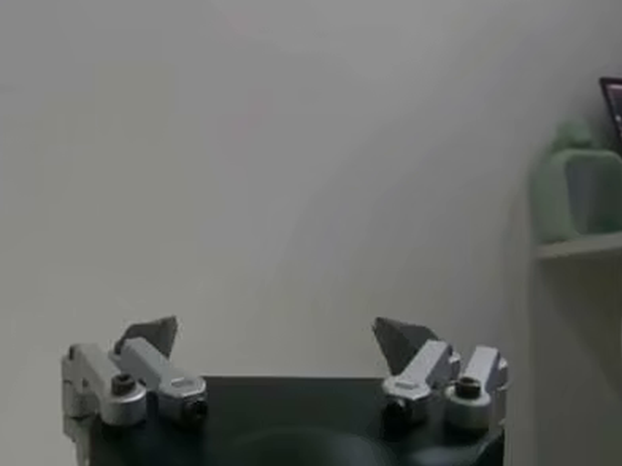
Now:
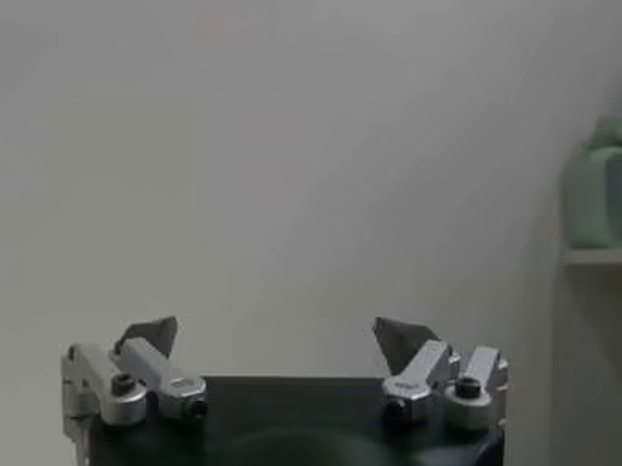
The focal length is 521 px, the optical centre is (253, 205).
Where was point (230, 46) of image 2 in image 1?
[216, 74]
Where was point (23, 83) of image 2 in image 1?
[29, 114]
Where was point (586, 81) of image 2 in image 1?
[544, 91]
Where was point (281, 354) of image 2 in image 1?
[276, 353]
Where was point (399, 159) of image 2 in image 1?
[375, 169]
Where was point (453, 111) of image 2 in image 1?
[422, 124]
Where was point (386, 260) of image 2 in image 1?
[369, 262]
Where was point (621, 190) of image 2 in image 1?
[581, 188]
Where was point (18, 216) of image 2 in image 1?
[28, 234]
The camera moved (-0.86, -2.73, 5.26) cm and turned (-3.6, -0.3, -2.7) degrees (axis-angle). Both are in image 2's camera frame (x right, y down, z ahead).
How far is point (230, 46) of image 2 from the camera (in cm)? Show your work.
In image 1: (216, 74)
Lens distortion: small
Corrected for the turn = (216, 74) rotated by (3.6, 0.3, 2.7) degrees = (225, 37)
Disparity in y = 37 − 46 = -9 px, too small to triangulate
Estimated depth ≈ 60.7 cm
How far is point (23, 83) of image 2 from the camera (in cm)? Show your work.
In image 1: (29, 114)
Lens distortion: small
Corrected for the turn = (29, 114) rotated by (3.6, 0.3, 2.7) degrees = (35, 70)
Disparity in y = 70 − 83 = -13 px
Pixels from centre = 70 − 205 = -135 px
Depth = (focal length × move down − pixels from centre × move ahead) / disparity = (521 × (-2.73) − (-135) × 5.26) / (-13) = (-1422.33 − (-710.1)) / (-13) = -712.23 / (-13) = 54.8 cm
